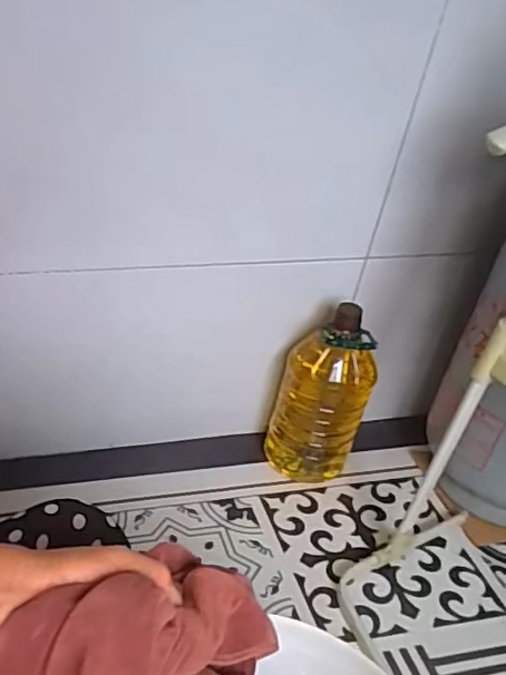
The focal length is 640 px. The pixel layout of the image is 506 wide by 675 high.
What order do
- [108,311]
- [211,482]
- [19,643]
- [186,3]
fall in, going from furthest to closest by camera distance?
[211,482]
[108,311]
[186,3]
[19,643]

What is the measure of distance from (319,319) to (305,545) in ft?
1.325

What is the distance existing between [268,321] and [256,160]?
0.279m

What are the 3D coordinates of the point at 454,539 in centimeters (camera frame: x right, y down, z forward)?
(34.4, 36.5, 118.0)

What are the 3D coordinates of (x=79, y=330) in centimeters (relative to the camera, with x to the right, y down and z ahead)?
(-30.0, -1.0, 106.0)

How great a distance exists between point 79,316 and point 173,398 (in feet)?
0.913

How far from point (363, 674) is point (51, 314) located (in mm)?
711

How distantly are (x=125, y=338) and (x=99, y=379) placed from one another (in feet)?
0.322

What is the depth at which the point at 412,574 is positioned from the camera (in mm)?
1108

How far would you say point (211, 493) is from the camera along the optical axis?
1.165 meters

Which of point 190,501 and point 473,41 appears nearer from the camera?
point 473,41

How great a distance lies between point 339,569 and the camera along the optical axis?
1080 millimetres

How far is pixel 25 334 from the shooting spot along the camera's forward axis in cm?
102.6

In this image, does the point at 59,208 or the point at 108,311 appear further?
the point at 108,311

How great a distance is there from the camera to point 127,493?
1.133 meters

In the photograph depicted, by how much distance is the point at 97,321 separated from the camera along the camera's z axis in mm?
1059

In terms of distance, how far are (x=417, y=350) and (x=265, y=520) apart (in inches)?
17.25

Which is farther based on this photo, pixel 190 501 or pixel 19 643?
pixel 190 501

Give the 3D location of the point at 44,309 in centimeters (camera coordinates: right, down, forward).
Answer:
(-34.3, -4.4, 100.5)

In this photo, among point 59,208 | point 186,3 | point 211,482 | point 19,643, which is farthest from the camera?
point 211,482

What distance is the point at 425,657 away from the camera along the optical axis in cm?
98.4

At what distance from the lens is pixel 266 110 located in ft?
3.344

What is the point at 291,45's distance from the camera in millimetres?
943
